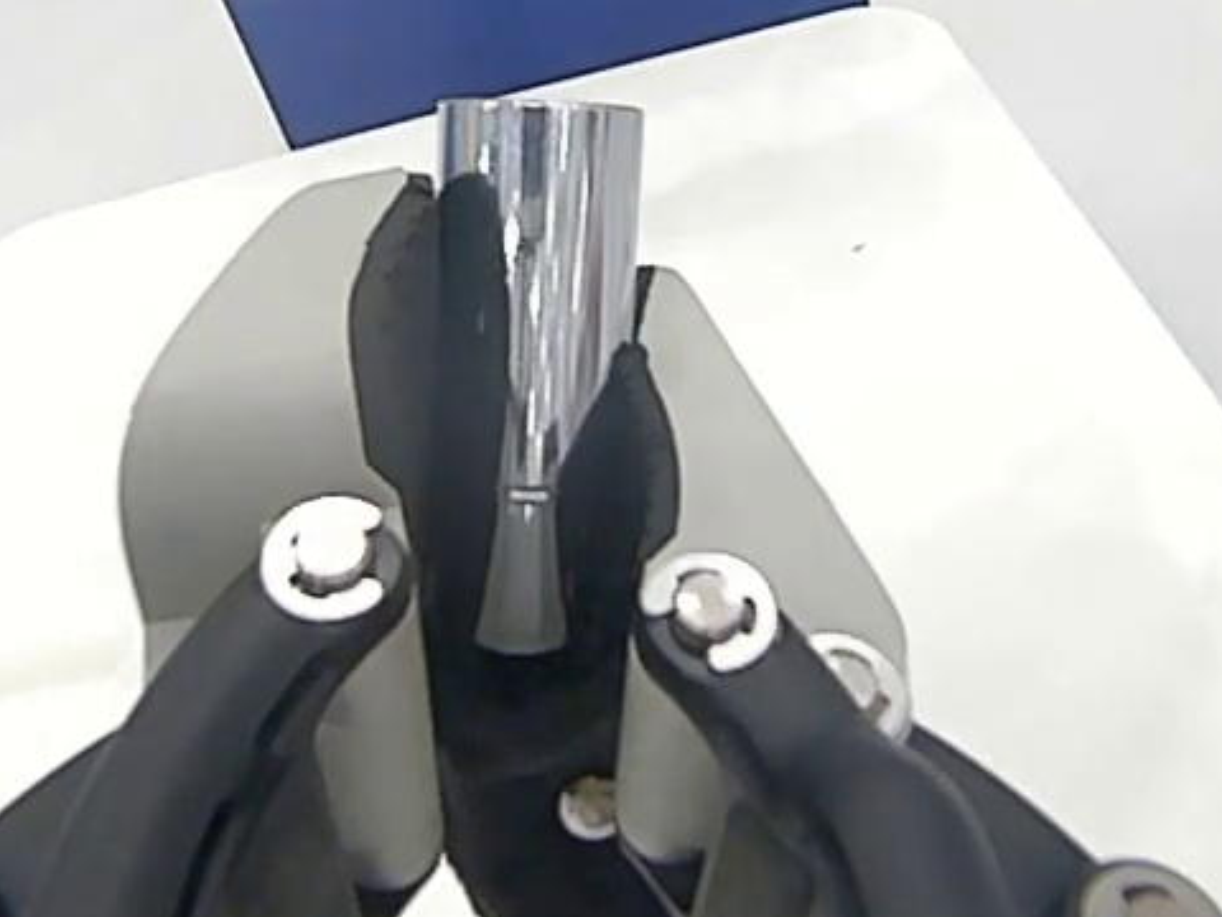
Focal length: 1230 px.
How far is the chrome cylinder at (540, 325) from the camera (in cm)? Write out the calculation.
Physical size ~ 5.1 cm
Edges: (540, 100), (540, 650)
Apparent size = 650 - 100 = 550 px
Distance = focal length * physical size / apparent size = 1230 * 5.1 / 550 = 11.4 cm
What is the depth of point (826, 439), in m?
0.50
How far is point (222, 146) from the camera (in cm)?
189.1
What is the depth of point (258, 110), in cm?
194.0
